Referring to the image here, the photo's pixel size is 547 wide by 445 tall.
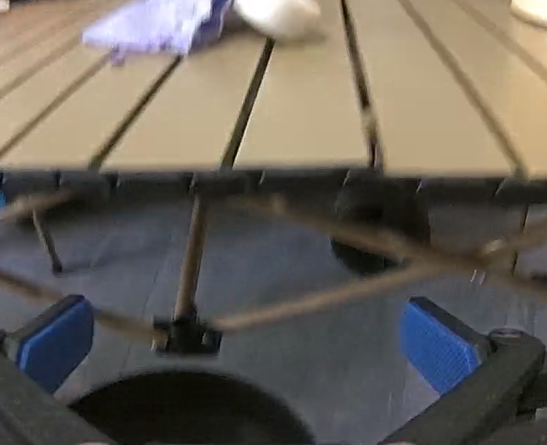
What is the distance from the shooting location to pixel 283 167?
0.205 m

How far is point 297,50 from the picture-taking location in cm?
34.7

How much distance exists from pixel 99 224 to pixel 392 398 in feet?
2.329

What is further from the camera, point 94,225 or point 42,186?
point 94,225

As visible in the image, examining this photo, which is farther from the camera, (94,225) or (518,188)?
(94,225)

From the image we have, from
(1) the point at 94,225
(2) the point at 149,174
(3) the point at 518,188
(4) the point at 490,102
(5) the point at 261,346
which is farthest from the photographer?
(1) the point at 94,225

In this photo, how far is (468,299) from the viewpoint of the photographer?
2.731ft

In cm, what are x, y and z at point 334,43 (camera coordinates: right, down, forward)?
(4.4, -12.8, 36.0)

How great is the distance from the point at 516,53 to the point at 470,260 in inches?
5.81

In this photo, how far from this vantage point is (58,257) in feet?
3.260

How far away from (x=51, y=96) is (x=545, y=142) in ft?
0.927

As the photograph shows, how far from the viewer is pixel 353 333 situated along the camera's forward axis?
0.794m

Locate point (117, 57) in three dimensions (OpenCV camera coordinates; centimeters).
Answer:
(-11.6, -12.2, 36.5)

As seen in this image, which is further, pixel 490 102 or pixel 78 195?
pixel 490 102

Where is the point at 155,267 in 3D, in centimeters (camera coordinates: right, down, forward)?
(-21.8, 8.5, 95.9)

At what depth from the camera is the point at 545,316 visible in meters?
0.777

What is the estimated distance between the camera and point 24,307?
870 millimetres

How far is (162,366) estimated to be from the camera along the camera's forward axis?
0.759 m

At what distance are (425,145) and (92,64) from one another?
0.256 m

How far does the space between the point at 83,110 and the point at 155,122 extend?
54 mm

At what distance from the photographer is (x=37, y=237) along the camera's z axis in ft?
3.451

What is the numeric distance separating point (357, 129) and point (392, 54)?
0.122 m

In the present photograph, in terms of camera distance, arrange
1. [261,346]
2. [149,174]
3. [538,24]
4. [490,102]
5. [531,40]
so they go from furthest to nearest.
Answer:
[261,346] > [538,24] > [531,40] > [490,102] > [149,174]
